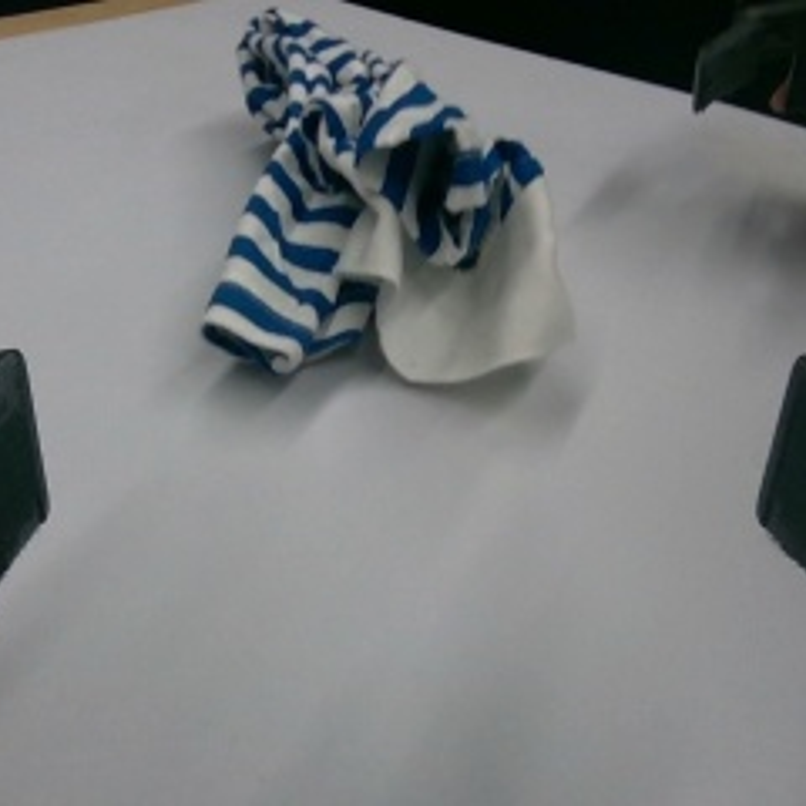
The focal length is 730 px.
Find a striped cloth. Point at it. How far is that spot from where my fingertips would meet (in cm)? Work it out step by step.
Where the fingertips would meet: pixel (415, 445), depth ≈ 11.2 cm
Striped cloth: pixel (377, 203), depth ≈ 20.5 cm
Forward = object depth − fingertip depth = 20.5 − 11.2 = 9.3 cm
Right of the fingertips ≈ -0.2 cm
Down from the fingertips ≈ -6.3 cm
Total distance = √(forward² + right² + down²) = √(9.3² + (-0.2)² + (-6.3)²) = 11.2 cm
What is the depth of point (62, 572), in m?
0.158
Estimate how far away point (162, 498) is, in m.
0.178
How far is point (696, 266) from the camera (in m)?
0.323
